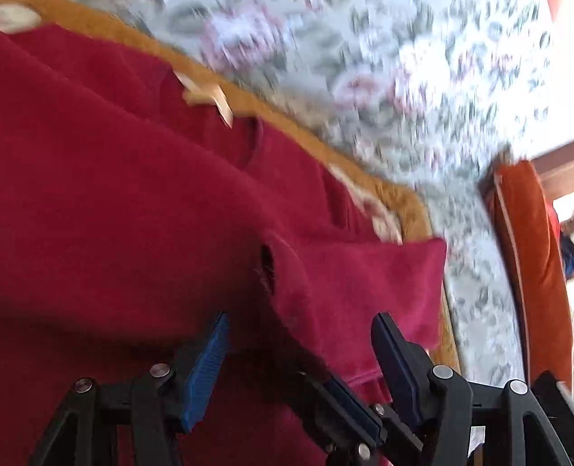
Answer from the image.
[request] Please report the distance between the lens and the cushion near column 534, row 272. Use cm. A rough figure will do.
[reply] I'd estimate 36 cm.
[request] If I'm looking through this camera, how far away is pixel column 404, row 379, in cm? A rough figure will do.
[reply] 7 cm, roughly.
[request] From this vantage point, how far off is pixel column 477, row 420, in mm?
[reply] About 56 mm from the camera.
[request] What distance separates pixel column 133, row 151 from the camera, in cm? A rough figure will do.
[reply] Roughly 13 cm from the viewpoint.
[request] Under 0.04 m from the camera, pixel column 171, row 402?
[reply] no
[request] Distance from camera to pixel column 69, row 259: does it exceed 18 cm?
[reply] no
